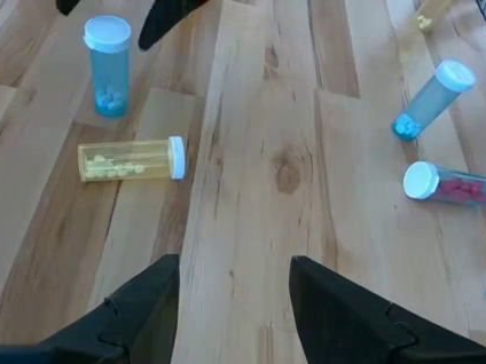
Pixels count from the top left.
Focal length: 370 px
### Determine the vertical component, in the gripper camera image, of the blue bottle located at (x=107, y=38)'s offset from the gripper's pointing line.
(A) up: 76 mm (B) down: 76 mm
A

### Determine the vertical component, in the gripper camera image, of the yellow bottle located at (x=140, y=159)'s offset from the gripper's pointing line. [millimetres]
up: 4 mm

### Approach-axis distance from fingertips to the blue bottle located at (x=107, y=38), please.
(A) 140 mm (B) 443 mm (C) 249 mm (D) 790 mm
A

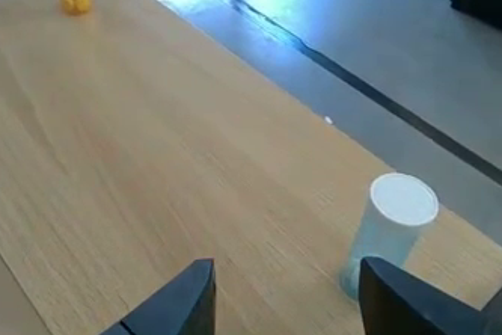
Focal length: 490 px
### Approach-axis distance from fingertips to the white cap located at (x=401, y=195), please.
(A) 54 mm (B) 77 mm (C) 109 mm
B

